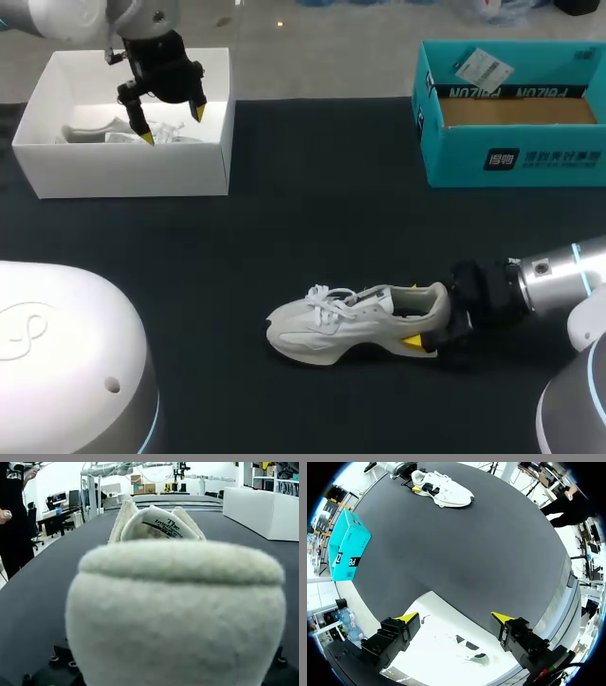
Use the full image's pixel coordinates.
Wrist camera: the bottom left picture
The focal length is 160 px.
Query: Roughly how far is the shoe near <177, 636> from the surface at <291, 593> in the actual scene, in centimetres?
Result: around 24.0 centimetres
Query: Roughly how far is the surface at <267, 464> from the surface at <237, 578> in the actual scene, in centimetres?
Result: around 519.5 centimetres
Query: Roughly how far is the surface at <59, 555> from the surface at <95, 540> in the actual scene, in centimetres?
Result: around 11.3 centimetres
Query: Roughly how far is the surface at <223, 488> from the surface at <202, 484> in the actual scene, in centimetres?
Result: around 58.0 centimetres
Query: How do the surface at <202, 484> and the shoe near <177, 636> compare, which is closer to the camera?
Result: the shoe near <177, 636>
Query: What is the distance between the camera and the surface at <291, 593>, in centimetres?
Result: around 16.7 centimetres
